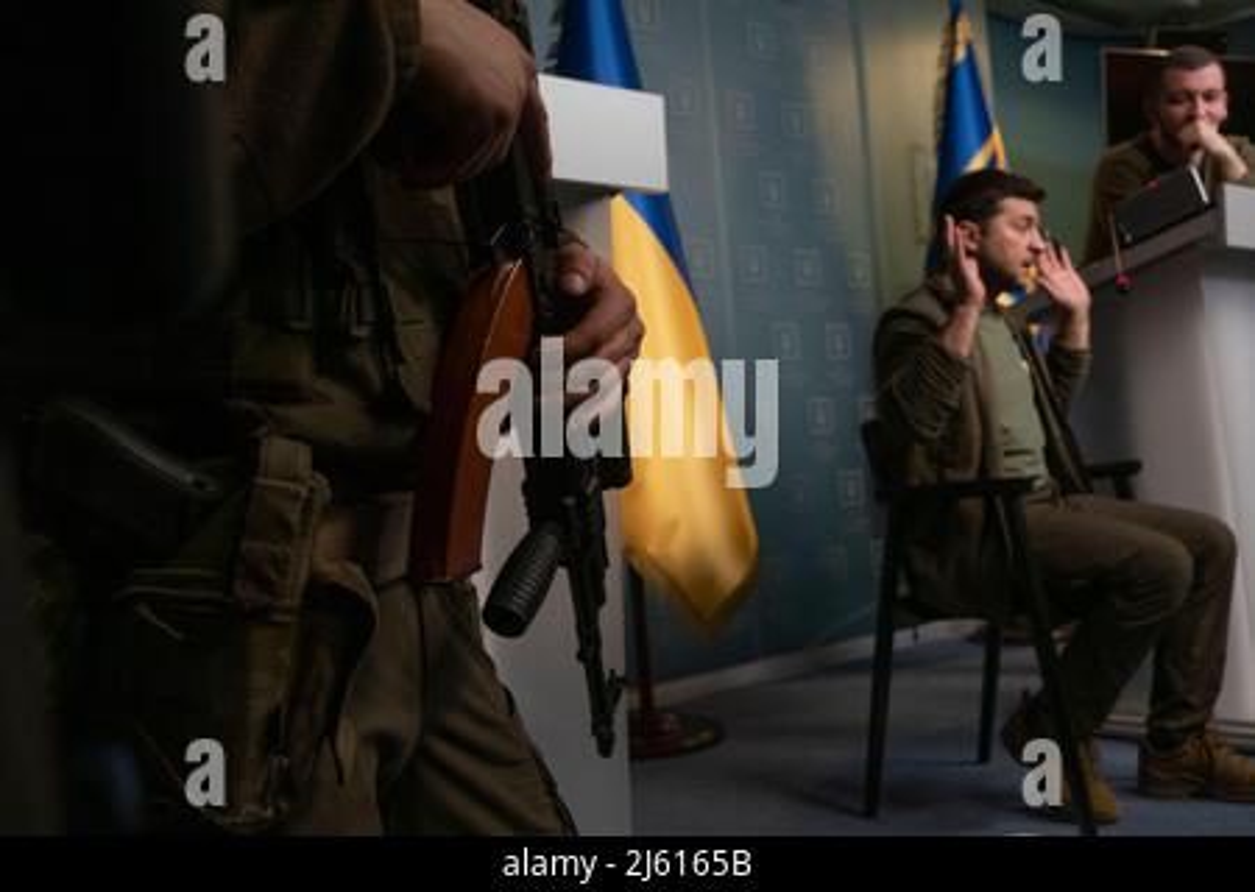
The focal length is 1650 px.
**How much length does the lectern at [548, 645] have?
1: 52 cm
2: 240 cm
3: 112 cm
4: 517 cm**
3

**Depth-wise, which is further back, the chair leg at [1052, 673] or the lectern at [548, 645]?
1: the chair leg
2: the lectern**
1

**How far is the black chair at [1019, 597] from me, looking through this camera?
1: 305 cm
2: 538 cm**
1

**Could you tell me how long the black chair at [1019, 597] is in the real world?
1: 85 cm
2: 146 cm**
1

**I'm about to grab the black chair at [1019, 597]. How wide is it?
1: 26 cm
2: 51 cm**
2

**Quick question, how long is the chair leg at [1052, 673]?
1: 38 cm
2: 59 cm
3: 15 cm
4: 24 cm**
2

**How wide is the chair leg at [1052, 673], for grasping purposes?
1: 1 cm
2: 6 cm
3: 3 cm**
3

